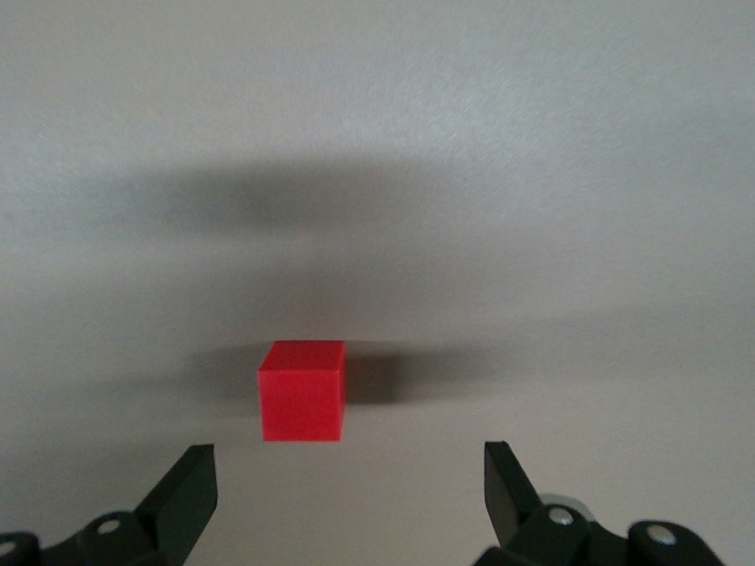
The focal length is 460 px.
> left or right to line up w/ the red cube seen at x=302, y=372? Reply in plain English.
Measured against the claw, the red cube seen at x=302, y=372 lies left.
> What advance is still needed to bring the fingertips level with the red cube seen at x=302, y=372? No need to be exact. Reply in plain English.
The remaining forward travel before the fingers are even with the red cube seen at x=302, y=372 is 0.04 m.
